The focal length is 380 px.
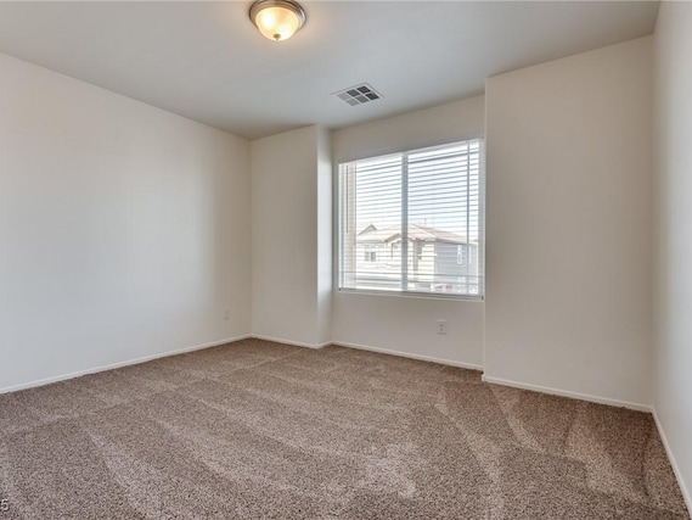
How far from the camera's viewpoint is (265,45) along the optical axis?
8.67 ft

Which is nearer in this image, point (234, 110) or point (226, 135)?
point (234, 110)

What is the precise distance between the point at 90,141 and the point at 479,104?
3446mm

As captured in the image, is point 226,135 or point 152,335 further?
point 226,135

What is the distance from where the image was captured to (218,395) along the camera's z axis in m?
2.76

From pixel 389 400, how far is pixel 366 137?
2766mm

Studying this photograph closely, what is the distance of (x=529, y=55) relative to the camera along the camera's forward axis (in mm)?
2832

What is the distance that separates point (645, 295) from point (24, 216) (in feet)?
14.6

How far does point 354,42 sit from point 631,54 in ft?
6.14

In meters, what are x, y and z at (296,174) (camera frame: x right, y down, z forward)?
(-0.58, -0.98, 4.36)

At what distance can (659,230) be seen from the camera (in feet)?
7.74

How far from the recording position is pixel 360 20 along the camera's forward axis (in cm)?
238

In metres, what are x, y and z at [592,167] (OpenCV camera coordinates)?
(1.74, -0.65, 2.76)

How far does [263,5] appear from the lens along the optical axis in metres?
2.19

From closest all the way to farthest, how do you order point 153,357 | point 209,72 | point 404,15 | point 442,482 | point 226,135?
1. point 442,482
2. point 404,15
3. point 209,72
4. point 153,357
5. point 226,135

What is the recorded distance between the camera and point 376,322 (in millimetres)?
4097

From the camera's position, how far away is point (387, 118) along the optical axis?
404cm

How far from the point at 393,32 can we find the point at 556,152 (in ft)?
4.87

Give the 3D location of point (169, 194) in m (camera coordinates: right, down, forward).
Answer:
(-1.83, -0.68, 3.85)

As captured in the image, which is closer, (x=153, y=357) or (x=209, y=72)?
(x=209, y=72)

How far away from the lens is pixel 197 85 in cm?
324

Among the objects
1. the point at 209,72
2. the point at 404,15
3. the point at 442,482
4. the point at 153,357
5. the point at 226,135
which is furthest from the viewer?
the point at 226,135

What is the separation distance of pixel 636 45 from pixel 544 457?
2.70 m
